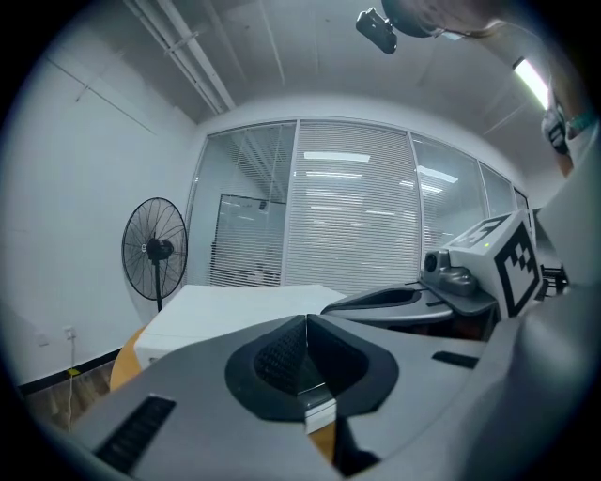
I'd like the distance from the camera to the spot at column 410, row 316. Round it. The distance from the camera to the spot at column 410, row 316 comes out to 0.08m.
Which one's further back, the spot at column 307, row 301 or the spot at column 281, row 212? Between the spot at column 307, row 301 and the spot at column 281, row 212, the one lying at greater depth is the spot at column 281, row 212.
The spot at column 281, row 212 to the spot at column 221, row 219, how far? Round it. The distance separating the spot at column 281, row 212 and the spot at column 221, row 219 is roughly 0.66m.
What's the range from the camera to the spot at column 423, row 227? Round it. The spot at column 423, row 227 appears at a camera distance of 0.93m.
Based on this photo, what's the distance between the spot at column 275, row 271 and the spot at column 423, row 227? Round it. Between the spot at column 275, row 271 and the spot at column 423, row 227, the distance is 1.27m.
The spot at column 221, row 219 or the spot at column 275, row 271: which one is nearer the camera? Between the spot at column 221, row 219 and the spot at column 275, row 271, the lens is nearest to the spot at column 275, row 271.
